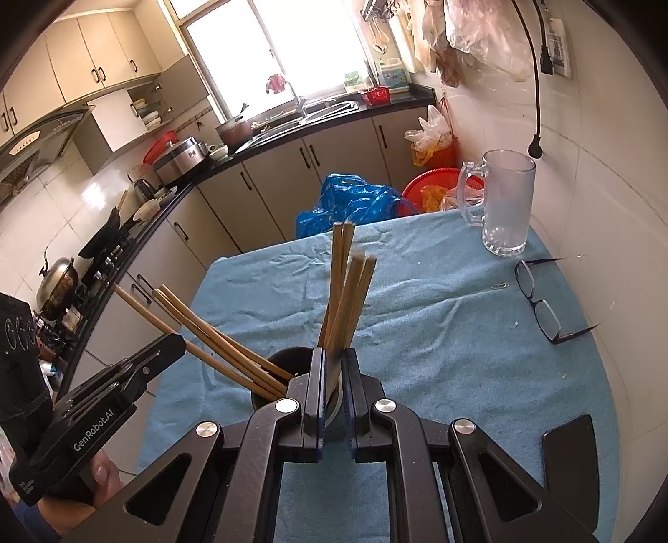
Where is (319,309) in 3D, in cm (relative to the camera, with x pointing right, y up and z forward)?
(-1.6, -3.2, 39.0)

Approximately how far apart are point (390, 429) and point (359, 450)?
0.040 feet

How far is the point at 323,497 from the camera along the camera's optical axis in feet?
0.690

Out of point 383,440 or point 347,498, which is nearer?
point 383,440

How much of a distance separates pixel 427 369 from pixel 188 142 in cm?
168.2

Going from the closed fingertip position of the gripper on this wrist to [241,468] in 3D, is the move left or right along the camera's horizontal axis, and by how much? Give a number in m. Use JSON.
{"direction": "left", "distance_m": 0.024}

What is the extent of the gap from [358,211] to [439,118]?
0.635 m

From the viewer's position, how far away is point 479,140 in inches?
26.43

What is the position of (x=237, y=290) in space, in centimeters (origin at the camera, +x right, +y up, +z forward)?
(-18.3, -0.5, 49.0)

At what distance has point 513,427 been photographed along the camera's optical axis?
191mm

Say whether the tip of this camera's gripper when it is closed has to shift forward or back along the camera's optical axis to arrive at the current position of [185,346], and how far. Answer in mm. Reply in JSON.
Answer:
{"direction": "forward", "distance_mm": 36}

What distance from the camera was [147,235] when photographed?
98.4 cm

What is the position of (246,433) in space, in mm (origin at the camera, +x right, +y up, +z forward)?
(-25, -44, 66)

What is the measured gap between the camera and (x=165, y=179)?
1.272m

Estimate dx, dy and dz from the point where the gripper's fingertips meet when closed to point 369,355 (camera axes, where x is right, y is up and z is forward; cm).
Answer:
(5.0, -4.8, 18.5)

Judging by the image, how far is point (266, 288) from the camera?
1.531ft

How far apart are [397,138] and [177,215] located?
1230mm

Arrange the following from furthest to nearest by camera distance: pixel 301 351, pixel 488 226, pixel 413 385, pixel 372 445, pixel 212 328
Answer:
1. pixel 488 226
2. pixel 413 385
3. pixel 301 351
4. pixel 212 328
5. pixel 372 445

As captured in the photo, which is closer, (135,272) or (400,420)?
(400,420)

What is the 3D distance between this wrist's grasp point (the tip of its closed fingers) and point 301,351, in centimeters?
10.9

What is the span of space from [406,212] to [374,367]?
0.533 metres

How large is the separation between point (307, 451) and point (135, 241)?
4.347ft

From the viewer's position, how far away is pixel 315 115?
1275 millimetres

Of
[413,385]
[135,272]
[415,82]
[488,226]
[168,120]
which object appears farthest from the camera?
[168,120]

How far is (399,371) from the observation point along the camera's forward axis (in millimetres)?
288

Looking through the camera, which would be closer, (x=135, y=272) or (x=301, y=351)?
(x=301, y=351)

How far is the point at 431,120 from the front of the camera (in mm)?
819
